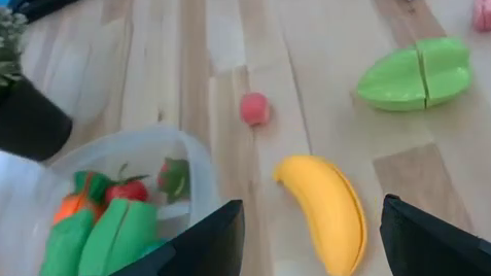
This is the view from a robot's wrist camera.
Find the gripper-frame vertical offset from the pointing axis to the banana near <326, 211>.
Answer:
down by 2.0 inches
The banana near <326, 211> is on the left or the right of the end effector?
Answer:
right
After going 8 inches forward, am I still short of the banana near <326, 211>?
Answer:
no
